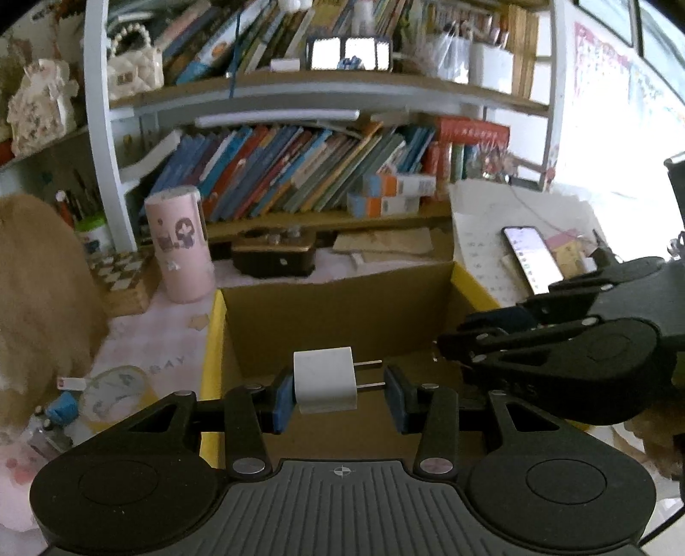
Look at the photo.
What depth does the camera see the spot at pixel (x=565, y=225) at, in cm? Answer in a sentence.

The distance between the camera and the spot at pixel (x=565, y=225) comes out to 48.6 centimeters.

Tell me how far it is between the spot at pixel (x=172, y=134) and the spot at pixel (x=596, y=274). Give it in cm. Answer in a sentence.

Between the spot at pixel (x=172, y=134) and the spot at pixel (x=596, y=274), the distance is 62.0 centimeters.

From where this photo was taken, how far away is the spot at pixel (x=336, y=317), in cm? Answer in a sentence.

The spot at pixel (x=336, y=317) is at a depth of 31.2 centimeters.

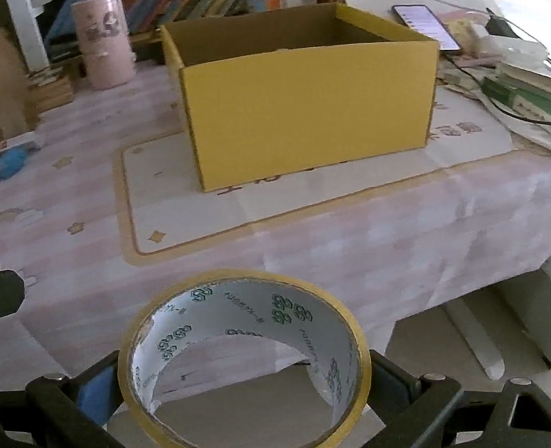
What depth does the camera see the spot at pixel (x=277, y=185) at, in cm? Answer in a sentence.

The distance between the camera and the spot at pixel (x=277, y=185) comes out to 35.6 centimeters.

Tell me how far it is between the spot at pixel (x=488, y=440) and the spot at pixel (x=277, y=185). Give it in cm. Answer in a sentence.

Between the spot at pixel (x=488, y=440) and the spot at pixel (x=277, y=185), the distance is 30.9 centimeters.

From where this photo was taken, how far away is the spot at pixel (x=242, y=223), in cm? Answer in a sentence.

The spot at pixel (x=242, y=223) is at a depth of 31.9 centimeters.

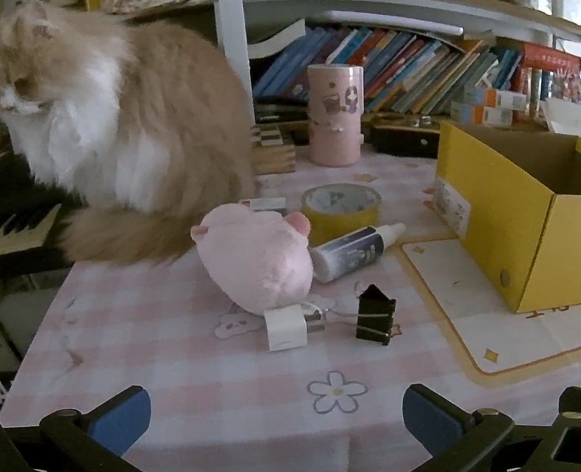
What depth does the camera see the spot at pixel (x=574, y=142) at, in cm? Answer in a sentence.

The distance between the camera and the spot at pixel (x=574, y=142) comes out to 44.7 centimeters.

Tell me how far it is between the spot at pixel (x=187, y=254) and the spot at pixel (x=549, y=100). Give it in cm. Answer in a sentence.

Between the spot at pixel (x=187, y=254) and the spot at pixel (x=549, y=100), the distance is 81.3 centimeters.

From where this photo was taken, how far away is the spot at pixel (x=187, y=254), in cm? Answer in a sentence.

The spot at pixel (x=187, y=254) is at a depth of 41.7 centimeters.

